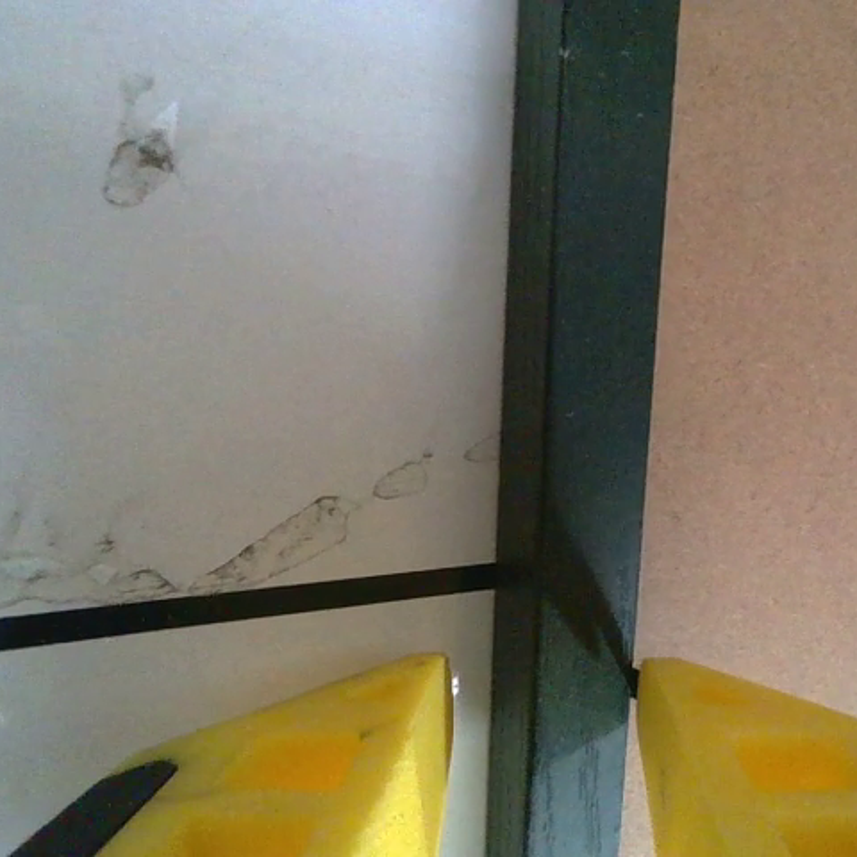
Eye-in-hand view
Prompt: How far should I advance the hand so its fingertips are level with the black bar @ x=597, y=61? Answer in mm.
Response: Approximately 19 mm.

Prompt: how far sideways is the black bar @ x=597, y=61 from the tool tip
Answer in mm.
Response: Right by 5 mm.

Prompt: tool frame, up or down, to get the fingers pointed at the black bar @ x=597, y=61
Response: Up.

